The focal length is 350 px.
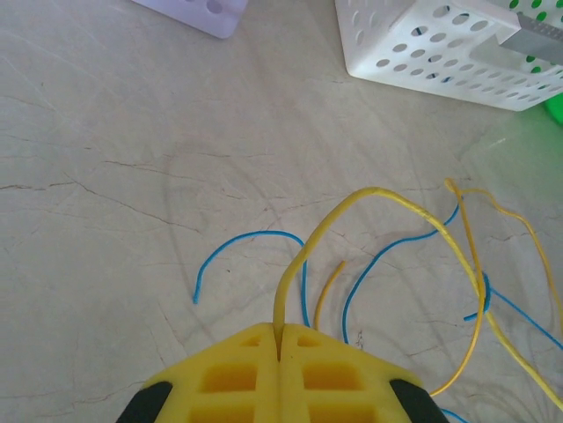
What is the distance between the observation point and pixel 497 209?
266 mm

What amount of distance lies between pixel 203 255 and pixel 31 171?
83mm

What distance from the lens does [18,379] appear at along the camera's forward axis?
128 mm

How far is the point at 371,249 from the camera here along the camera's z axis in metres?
0.208

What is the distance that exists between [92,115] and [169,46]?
0.061 meters

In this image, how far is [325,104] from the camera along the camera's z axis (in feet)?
0.738

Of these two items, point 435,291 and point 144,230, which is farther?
point 435,291

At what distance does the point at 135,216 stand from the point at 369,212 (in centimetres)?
13.5

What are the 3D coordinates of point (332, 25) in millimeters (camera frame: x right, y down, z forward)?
(41, -136, 249)

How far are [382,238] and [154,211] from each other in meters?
0.134

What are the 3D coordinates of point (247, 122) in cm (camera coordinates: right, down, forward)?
(-1.7, -5.2, 19.8)

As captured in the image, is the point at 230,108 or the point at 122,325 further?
the point at 230,108

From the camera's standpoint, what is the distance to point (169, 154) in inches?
6.88

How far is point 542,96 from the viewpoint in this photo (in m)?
0.283

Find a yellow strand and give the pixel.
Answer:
(390, 194)

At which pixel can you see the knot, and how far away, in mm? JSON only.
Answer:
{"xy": [482, 298], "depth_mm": 231}

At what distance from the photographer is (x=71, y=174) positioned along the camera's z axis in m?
0.154

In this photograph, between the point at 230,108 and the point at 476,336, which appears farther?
the point at 476,336

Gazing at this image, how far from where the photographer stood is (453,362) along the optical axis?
0.684ft
